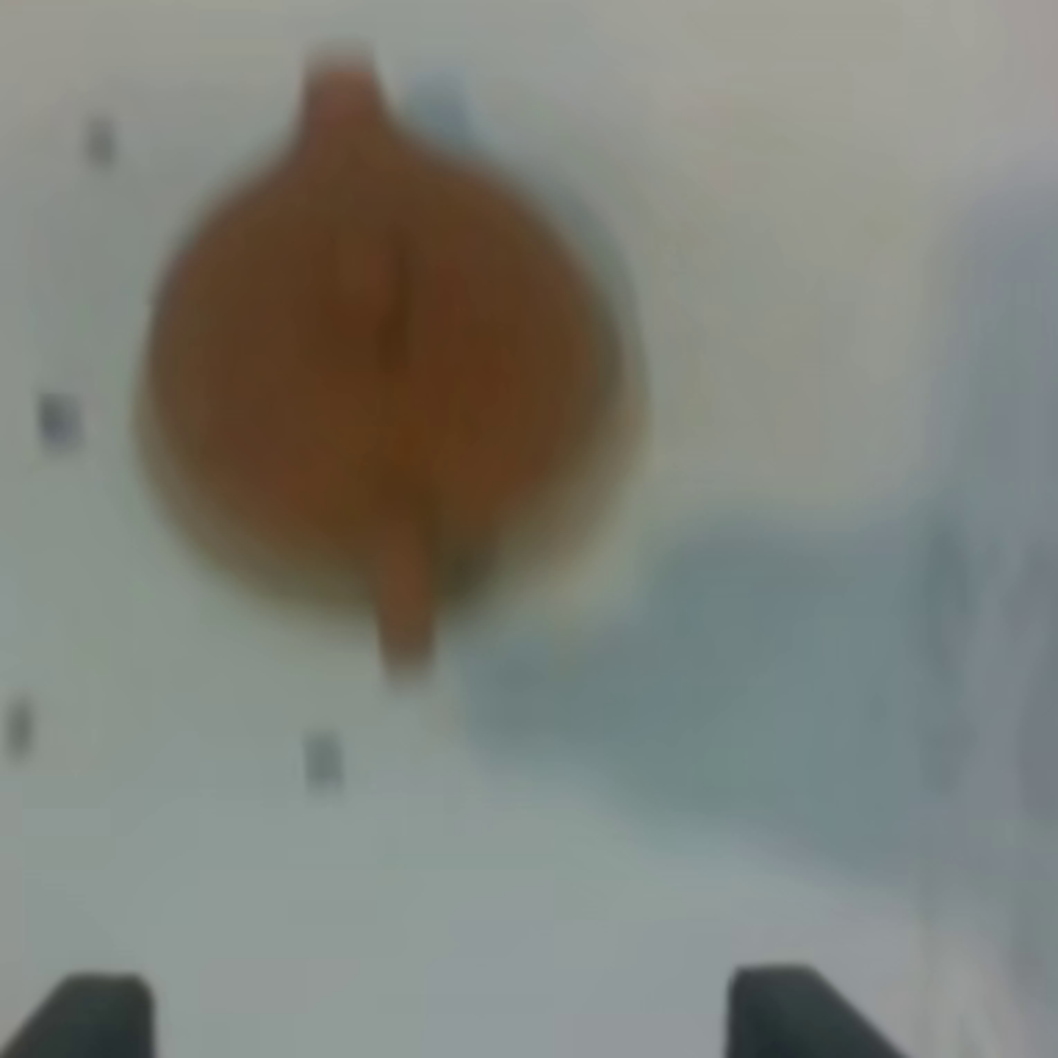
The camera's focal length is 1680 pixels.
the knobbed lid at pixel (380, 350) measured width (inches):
3
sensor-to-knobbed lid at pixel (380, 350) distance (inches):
12
